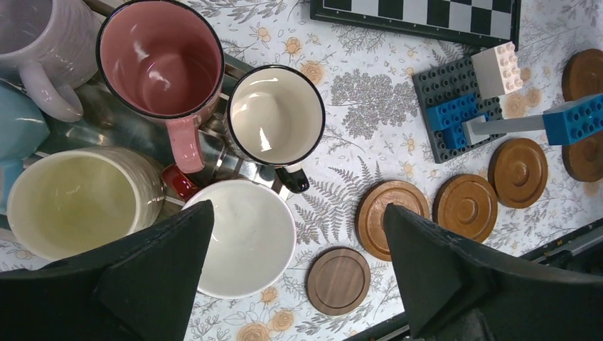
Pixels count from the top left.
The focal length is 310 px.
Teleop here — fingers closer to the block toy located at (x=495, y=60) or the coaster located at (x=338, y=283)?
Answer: Between the coaster located at (x=338, y=283) and the block toy located at (x=495, y=60), the end-of-arm tool is nearest to the coaster.
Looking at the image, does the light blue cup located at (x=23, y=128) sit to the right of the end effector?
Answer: No.
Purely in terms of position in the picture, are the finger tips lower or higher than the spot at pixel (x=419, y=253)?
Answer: In the picture, the finger tips appear higher than the spot at pixel (x=419, y=253).
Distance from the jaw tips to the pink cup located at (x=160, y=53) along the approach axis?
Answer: The forward offset of the pink cup located at (x=160, y=53) from the gripper's fingertips along the tool axis is 20.5 centimeters.
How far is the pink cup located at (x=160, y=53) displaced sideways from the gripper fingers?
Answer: Relative to the jaws, the side-to-side position of the pink cup located at (x=160, y=53) is 14.1 centimeters to the left.
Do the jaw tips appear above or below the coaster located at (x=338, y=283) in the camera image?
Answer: The jaw tips appear above the coaster located at (x=338, y=283) in the camera image.
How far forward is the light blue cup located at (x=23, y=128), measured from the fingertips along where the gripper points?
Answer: The approach depth from the fingertips to the light blue cup located at (x=23, y=128) is about 10.2 centimeters.
